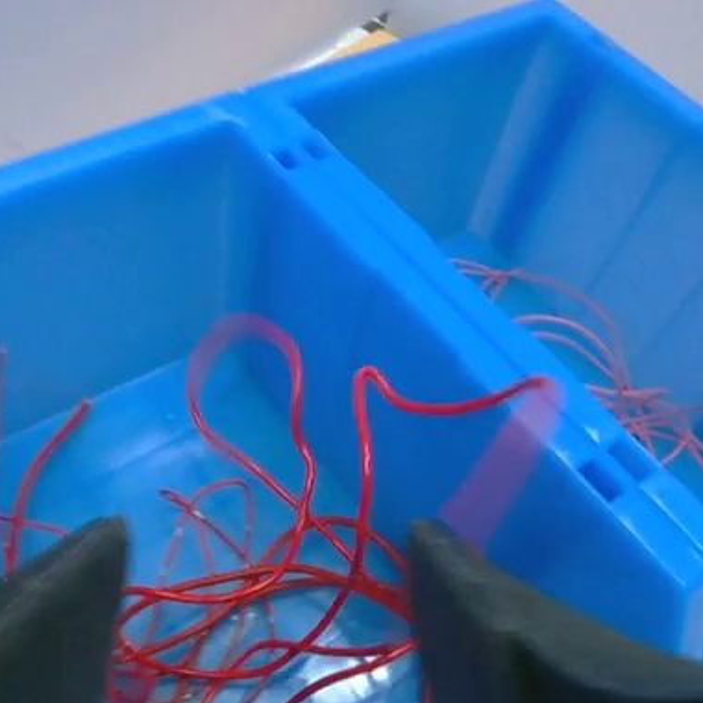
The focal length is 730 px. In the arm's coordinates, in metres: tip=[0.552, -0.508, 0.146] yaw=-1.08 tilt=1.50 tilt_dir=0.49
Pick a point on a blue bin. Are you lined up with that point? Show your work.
Blue bin: pixel (504, 137)
Where the gripper would land, going straight down: (240, 694)
Gap right in the image ≈ 0.105 m
Gap up in the image ≈ 0.228 m
Image right, in the arm's axes = (cos(yaw), sin(yaw)) = (cos(-1.08), sin(-1.08)) = (0.471, -0.882)
Image up, in the arm's axes = (-sin(yaw), cos(yaw)) = (0.882, 0.471)
Move = gap right * image right + gap up * image up = 0.105 * (0.471, -0.882) + 0.228 * (0.882, 0.471) = (0.251, 0.015) m
New position = tip + move = (0.552, -0.508) + (0.251, 0.015) = (0.803, -0.493) m
Length of the move = sqrt(0.251^2 + 0.015^2) = 0.251 m
Lined up (within 0.02 m)? 0.251 >= 0.02, so no
